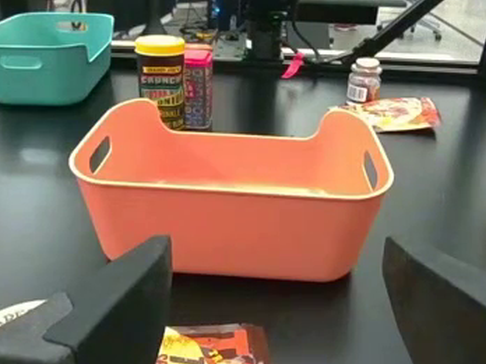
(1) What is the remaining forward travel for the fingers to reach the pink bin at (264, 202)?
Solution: 13.9 centimetres
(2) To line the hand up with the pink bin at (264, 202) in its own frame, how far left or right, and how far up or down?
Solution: 0.4 centimetres right / 4.7 centimetres down
